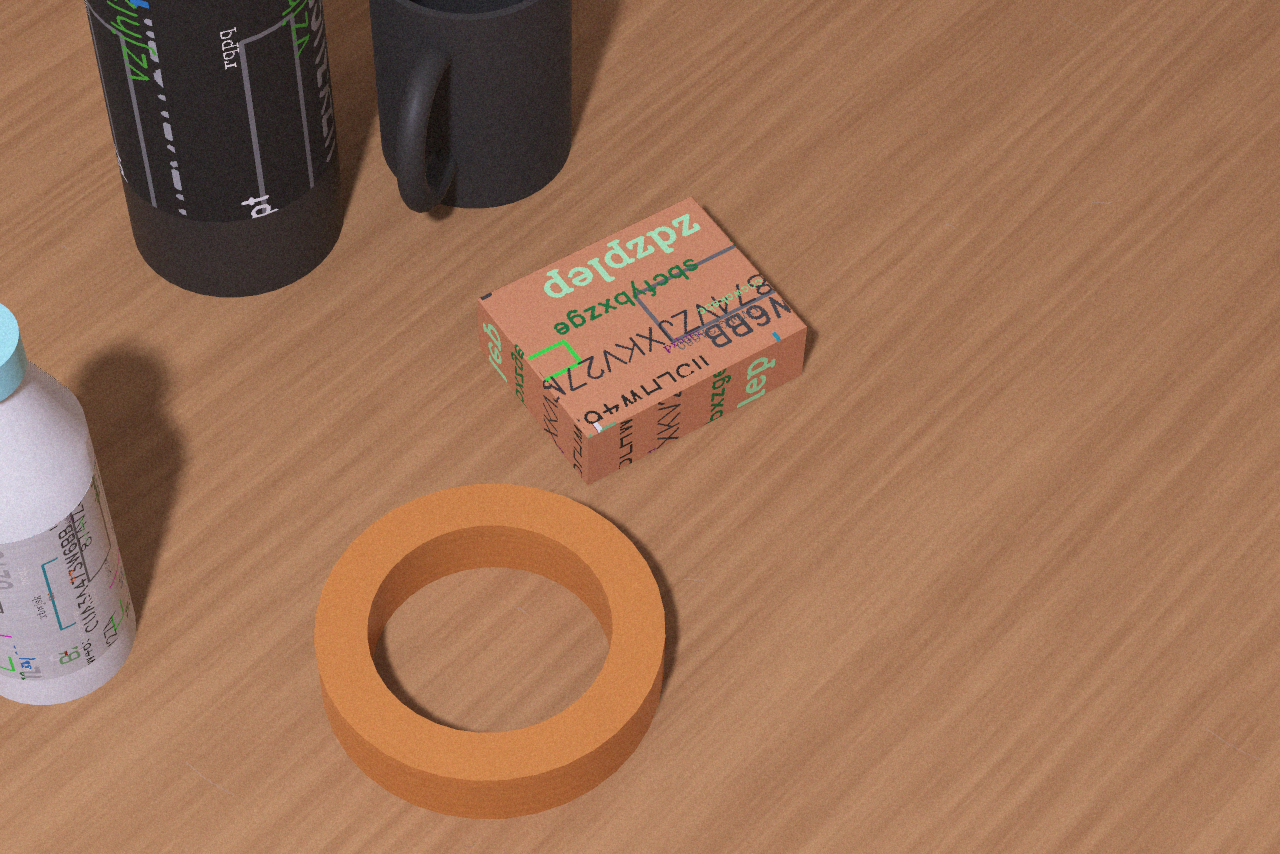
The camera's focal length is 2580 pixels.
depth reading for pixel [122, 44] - 81.8 centimetres
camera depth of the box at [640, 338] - 86.4 centimetres
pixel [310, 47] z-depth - 84.2 centimetres
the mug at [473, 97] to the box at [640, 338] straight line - 10.5 centimetres
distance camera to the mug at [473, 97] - 88.9 centimetres
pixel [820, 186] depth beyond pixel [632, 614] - 14.1 centimetres
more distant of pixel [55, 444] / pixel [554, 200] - pixel [554, 200]
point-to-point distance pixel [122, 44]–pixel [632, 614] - 24.2 centimetres
